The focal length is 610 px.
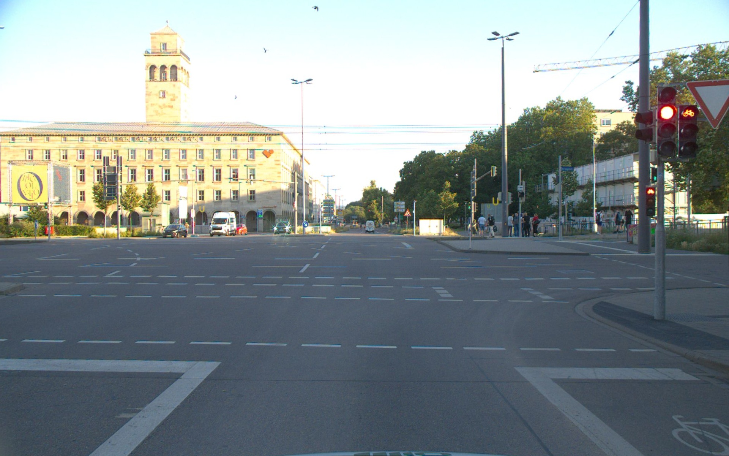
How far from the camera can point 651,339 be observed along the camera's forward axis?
8.40 m

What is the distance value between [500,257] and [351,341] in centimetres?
1590

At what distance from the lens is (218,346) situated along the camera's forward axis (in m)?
7.49

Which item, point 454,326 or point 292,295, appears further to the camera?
point 292,295

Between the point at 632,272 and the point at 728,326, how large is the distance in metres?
8.34

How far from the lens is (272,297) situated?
12088 mm

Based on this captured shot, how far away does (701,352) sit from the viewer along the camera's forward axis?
7.33 metres

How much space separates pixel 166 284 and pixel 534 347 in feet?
32.1

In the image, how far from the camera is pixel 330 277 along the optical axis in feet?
53.1

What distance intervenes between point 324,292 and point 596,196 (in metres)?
64.3

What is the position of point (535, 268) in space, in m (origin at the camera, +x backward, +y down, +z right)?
(-18.49, 1.28, 4.97)

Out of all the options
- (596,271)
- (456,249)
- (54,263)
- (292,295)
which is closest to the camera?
(292,295)

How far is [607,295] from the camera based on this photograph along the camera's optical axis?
13300mm

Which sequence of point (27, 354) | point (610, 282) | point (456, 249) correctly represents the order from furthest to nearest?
point (456, 249) → point (610, 282) → point (27, 354)

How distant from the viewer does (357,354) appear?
7.32 meters

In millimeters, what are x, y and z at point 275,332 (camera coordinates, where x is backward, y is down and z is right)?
(-8551, 1439, -1328)

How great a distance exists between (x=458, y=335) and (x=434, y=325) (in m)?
0.80

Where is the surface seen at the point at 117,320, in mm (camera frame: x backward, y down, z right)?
(-9323, 1398, -3850)

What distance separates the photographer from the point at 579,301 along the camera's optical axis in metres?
12.4

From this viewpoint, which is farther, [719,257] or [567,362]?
[719,257]

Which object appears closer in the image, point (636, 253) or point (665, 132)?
point (665, 132)

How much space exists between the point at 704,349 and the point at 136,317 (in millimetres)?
8032

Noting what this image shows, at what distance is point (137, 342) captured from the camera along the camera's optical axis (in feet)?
25.3
